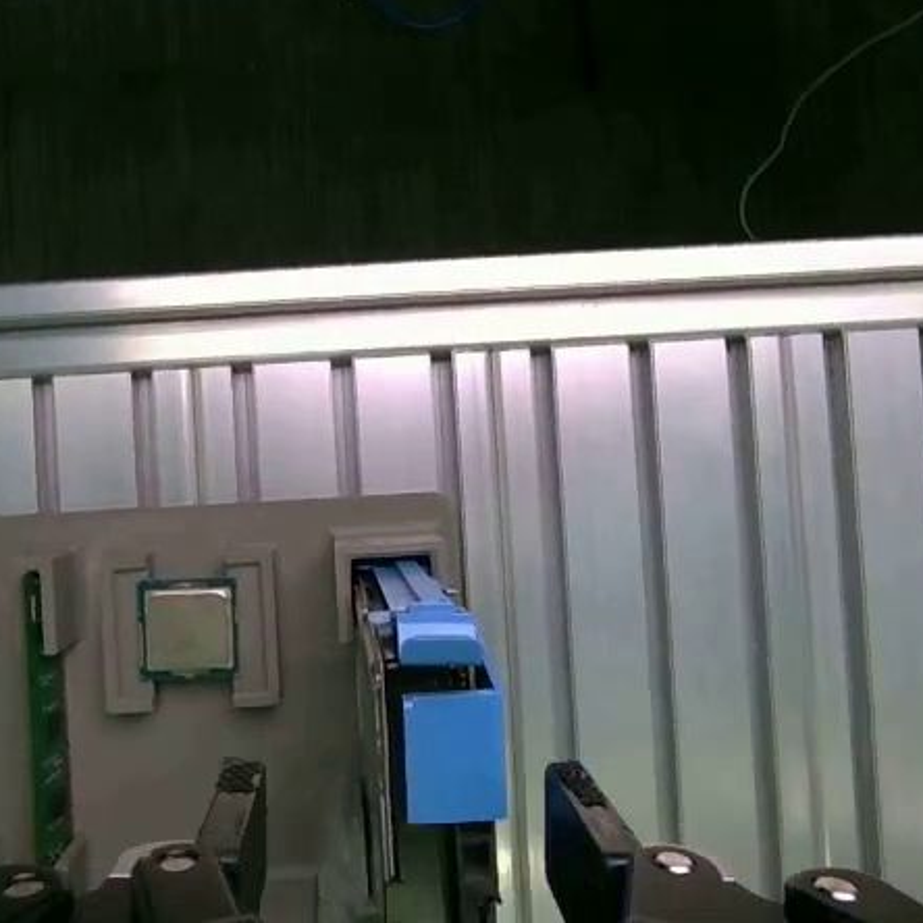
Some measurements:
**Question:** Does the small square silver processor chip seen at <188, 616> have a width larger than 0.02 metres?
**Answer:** yes

